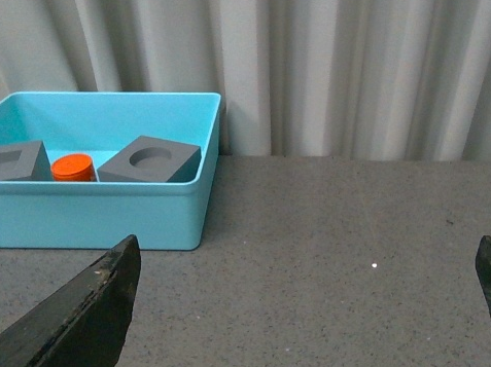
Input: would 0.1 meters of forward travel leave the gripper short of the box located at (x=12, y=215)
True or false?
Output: true
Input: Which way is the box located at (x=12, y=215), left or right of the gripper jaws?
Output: left
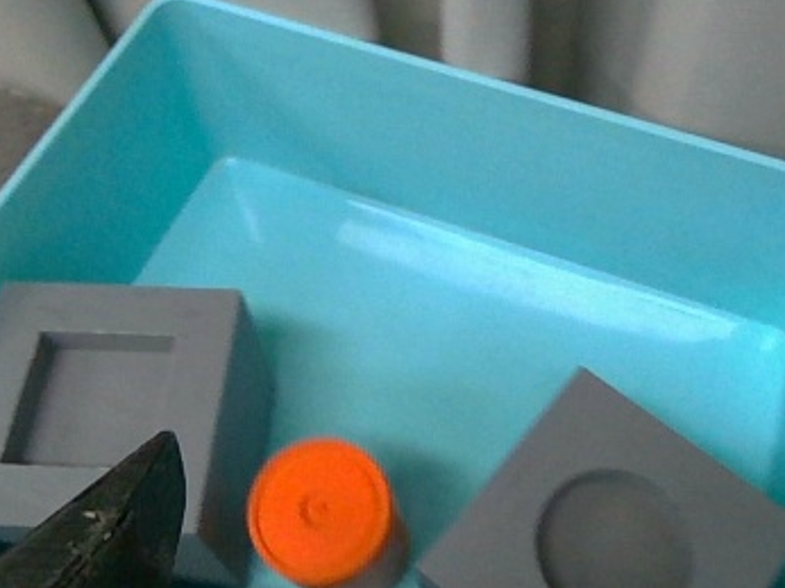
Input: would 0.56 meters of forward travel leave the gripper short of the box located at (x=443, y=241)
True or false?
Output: false
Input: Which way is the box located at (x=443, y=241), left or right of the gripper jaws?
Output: left
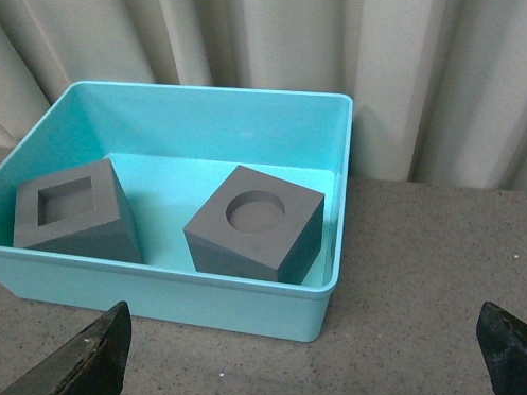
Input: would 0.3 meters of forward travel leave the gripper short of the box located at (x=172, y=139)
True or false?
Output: true
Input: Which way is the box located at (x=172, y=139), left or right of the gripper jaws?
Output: left
